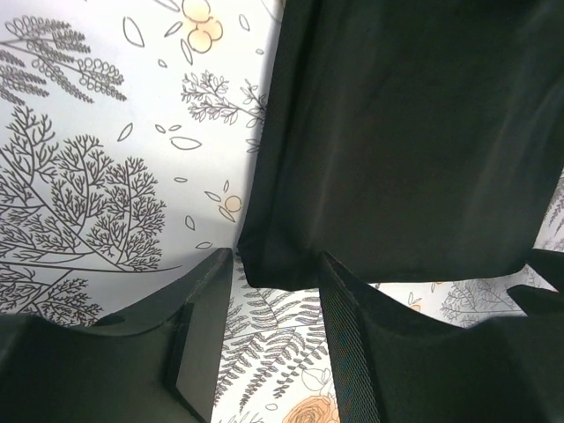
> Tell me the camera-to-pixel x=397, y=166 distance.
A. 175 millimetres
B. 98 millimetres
A. 175 millimetres
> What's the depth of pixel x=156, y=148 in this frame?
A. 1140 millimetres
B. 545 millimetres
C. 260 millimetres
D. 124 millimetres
D. 124 millimetres
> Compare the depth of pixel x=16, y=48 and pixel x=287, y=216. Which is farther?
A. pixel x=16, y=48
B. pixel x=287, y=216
B. pixel x=287, y=216
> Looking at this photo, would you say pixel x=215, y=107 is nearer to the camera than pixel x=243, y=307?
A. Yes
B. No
A. Yes
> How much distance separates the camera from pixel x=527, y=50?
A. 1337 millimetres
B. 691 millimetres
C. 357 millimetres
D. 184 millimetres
D. 184 millimetres
